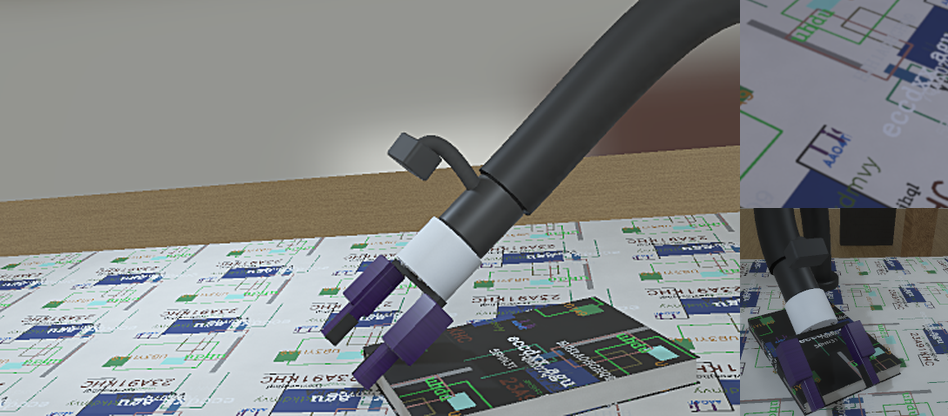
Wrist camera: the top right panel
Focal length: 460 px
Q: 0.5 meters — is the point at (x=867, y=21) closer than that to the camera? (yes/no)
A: yes
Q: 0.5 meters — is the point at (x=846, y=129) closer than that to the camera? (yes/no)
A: yes
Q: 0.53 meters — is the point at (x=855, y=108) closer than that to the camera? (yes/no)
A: yes
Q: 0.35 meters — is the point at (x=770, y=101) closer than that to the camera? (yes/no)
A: yes
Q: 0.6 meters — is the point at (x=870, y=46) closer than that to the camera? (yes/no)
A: yes
